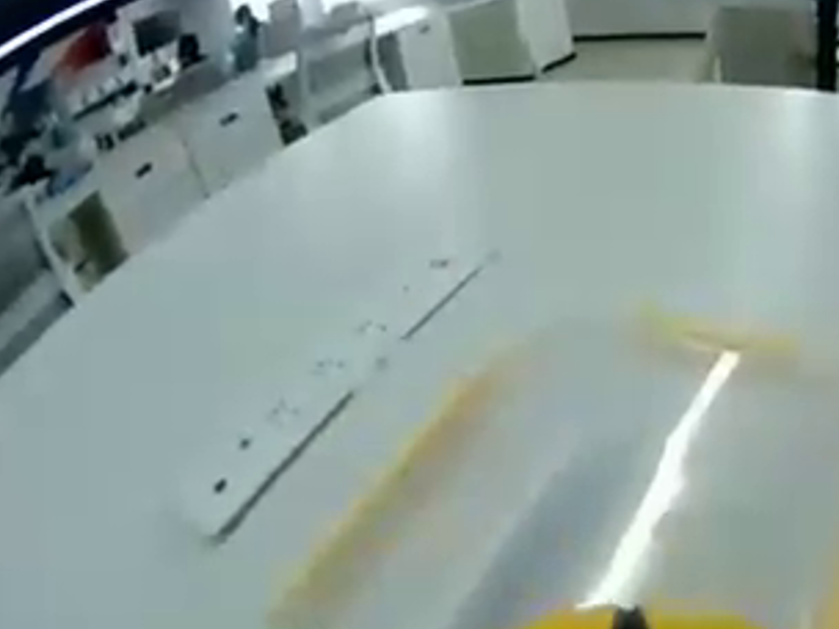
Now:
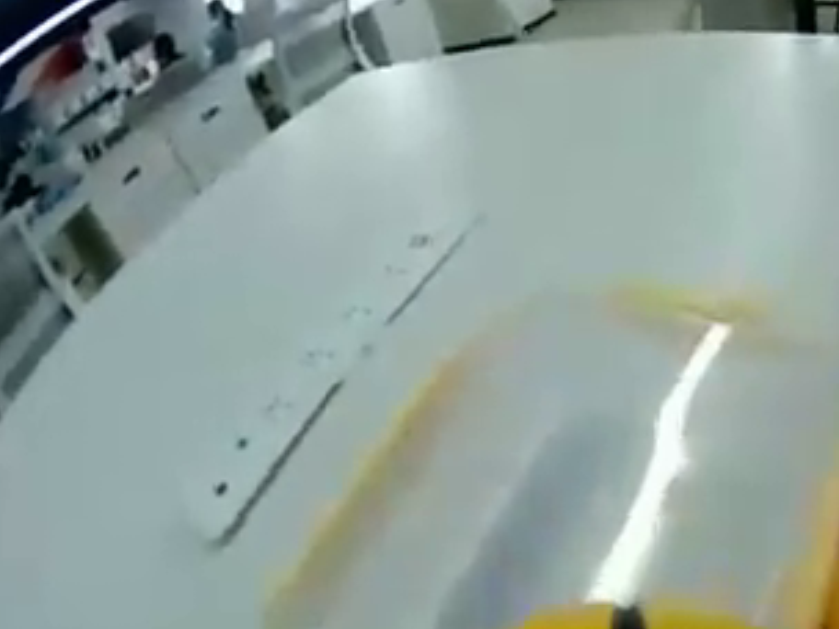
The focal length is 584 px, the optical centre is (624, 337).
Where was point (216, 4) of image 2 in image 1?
[243, 10]
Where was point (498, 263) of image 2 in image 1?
[517, 291]
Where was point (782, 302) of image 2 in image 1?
[797, 346]
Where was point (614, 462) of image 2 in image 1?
[627, 489]
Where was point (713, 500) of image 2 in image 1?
[725, 531]
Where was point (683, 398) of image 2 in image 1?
[698, 432]
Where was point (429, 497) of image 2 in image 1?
[438, 512]
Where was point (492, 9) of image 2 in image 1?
[514, 47]
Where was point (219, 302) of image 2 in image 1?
[230, 303]
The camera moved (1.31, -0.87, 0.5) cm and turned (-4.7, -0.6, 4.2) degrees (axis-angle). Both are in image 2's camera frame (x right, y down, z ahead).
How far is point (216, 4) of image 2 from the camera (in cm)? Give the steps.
In image 1: (243, 10)
Lens distortion: too large to triangulate
Estimated depth ≈ 285.4 cm
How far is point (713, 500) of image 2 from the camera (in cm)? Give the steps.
In image 1: (725, 531)
Lens distortion: too large to triangulate
Estimated depth ≈ 22.9 cm
